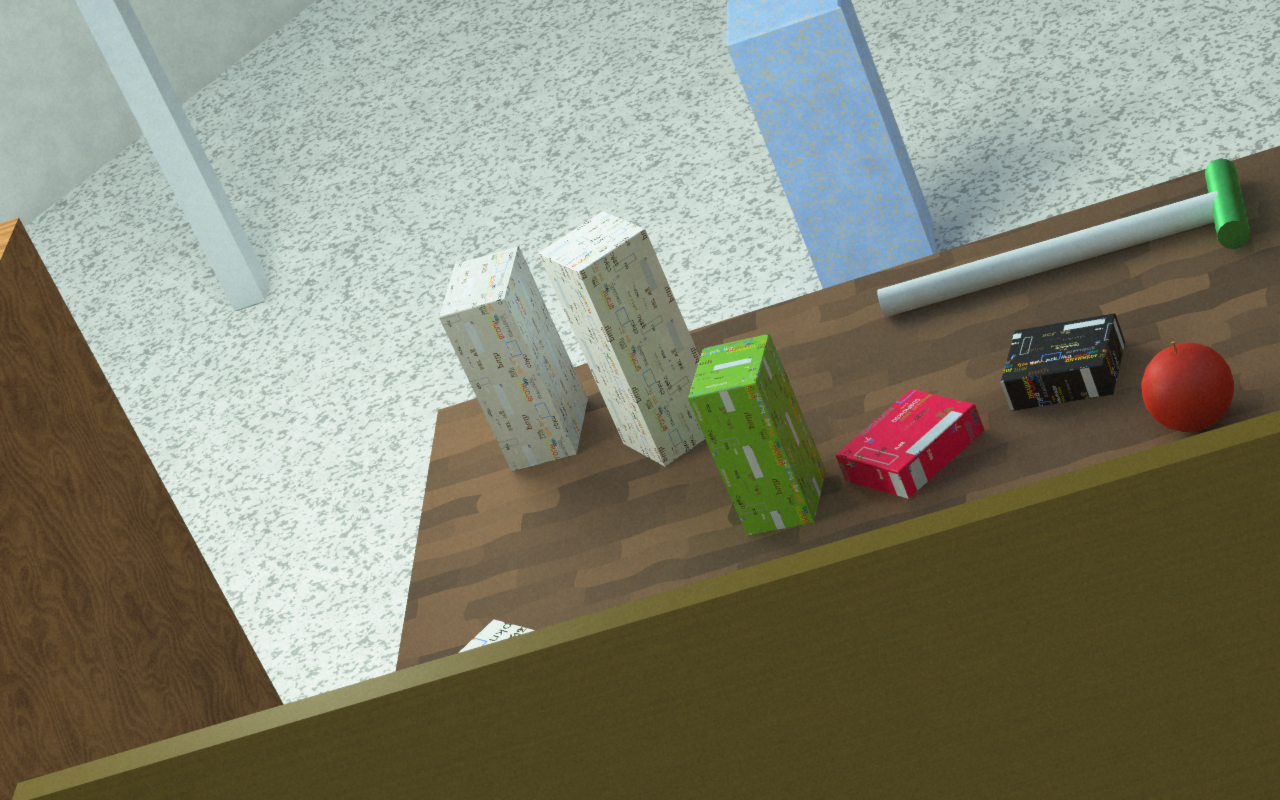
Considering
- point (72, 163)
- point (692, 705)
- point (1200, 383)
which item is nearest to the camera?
point (692, 705)

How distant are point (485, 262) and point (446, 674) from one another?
3.174 feet

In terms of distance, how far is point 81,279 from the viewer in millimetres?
5756

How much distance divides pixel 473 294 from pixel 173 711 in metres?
0.48

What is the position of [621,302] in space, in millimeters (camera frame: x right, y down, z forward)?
(-15, -80, 2469)

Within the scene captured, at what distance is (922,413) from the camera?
2404 mm

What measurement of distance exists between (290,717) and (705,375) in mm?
733

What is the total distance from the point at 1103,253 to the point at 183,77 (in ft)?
13.28

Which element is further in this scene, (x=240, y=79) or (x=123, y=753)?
(x=240, y=79)

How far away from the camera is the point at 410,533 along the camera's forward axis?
14.759ft

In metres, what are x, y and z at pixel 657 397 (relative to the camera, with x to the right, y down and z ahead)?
(0.015, -0.002, 2.512)

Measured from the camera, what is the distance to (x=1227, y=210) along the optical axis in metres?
2.49

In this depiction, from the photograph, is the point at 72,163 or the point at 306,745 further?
the point at 72,163

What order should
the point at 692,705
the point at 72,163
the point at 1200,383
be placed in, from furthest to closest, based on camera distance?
the point at 72,163 > the point at 1200,383 > the point at 692,705

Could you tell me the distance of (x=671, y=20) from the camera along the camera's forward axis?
5.75 metres

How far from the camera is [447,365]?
16.095 ft

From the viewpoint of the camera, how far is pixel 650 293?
248.1 centimetres

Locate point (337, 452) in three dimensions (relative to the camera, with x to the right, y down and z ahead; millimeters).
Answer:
(-480, 83, 4796)

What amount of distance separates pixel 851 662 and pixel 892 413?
781 mm

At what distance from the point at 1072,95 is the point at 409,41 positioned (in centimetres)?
174.2

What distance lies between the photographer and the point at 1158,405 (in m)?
2.27

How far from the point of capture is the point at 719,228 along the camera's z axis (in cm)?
495.6

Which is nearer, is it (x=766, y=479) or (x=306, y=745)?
(x=306, y=745)
